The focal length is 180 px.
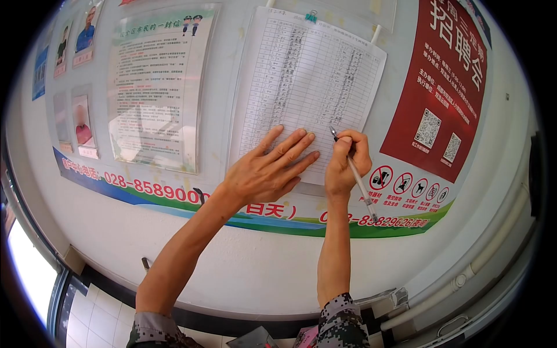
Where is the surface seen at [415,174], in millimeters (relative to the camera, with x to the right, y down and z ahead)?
(348, -5, 331)

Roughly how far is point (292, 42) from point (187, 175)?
0.963 feet

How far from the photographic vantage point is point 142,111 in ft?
0.763

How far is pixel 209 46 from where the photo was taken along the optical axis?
0.635 feet

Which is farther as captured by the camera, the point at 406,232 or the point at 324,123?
the point at 406,232

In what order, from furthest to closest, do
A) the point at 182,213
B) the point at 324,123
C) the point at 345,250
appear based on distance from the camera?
the point at 182,213 > the point at 345,250 > the point at 324,123

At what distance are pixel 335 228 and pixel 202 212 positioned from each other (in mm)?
231

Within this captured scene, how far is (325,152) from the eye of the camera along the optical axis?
0.292 m

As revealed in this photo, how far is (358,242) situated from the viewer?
683mm

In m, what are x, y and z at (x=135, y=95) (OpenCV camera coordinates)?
(-0.235, -0.139, 0.214)

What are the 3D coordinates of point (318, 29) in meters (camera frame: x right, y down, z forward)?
(0.064, -0.204, 0.179)

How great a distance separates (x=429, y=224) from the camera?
0.458 metres

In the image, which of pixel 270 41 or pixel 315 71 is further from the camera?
pixel 315 71

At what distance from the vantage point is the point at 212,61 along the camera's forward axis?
0.211 m

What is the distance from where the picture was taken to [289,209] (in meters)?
0.372

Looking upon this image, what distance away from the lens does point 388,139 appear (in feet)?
0.941

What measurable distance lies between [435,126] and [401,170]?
140 mm

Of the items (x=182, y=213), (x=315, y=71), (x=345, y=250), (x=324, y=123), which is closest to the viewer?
(x=315, y=71)

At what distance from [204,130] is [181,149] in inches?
2.17

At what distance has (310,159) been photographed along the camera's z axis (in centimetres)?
28.7

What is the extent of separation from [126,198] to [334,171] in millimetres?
488

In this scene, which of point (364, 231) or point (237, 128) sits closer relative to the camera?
point (237, 128)

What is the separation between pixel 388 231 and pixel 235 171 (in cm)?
48.2
